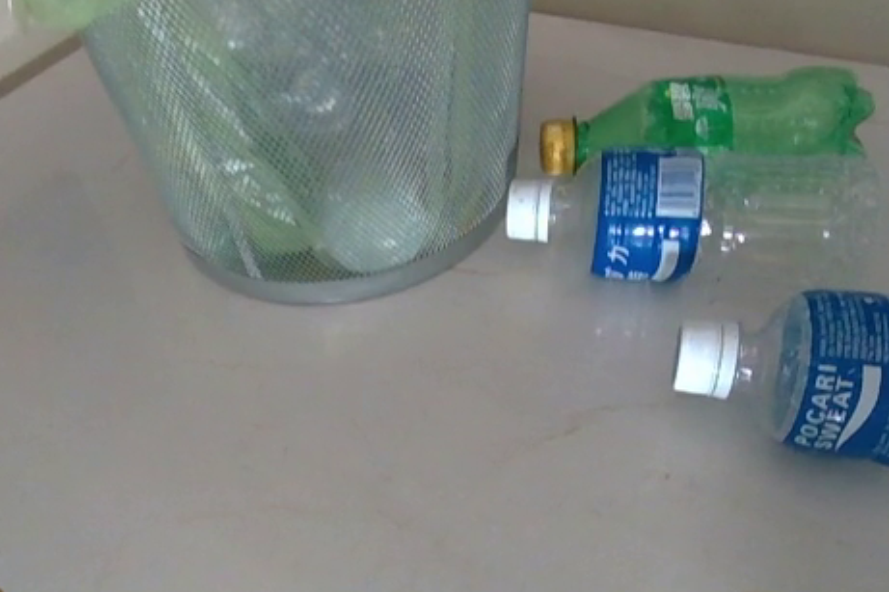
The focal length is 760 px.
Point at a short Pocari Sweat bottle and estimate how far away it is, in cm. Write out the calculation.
Location: (853, 373)
Endpoints: (823, 452), (836, 291)
Size in pixels = √((836 − 823)² + (452 − 291)²) = 162 px
Physical size ≈ 6.1 cm
Depth = focal length × physical size / size in pixels = 760 × 6.1 / 162 = 28.6 cm
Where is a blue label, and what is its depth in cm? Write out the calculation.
Location: (646, 238)
Endpoints: (644, 281), (653, 150)
Size in pixels = √((653 − 644)² + (281 − 150)²) = 131 px
Physical size ≈ 6.0 cm
Depth = focal length × physical size / size in pixels = 760 × 6.0 / 131 = 34.8 cm
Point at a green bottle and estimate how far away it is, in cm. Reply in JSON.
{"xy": [810, 108], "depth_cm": 37.3}
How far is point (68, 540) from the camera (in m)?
0.334
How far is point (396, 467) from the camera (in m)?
0.334
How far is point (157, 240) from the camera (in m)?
0.471
